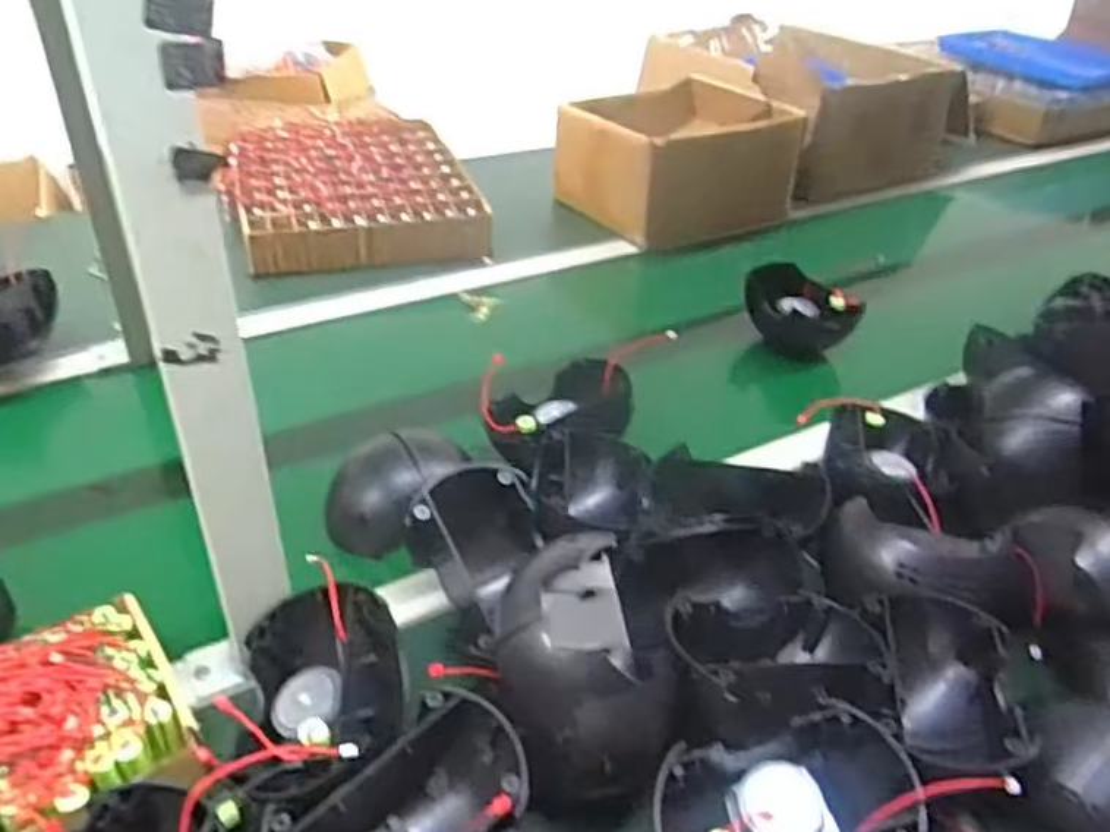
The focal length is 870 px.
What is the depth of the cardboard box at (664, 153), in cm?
124.0
